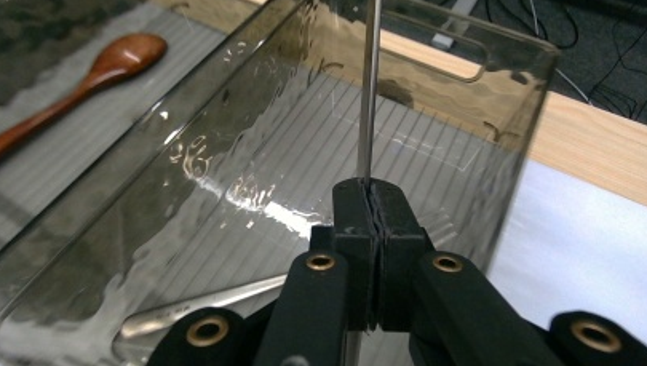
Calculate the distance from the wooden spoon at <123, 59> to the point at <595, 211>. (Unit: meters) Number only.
0.363
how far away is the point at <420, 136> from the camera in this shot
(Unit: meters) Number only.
0.254
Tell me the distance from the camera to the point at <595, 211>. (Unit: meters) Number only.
0.222
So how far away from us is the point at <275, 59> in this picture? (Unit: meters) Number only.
0.226
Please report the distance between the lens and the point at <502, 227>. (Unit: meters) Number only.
0.144
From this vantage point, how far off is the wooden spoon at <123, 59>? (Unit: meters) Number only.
0.280
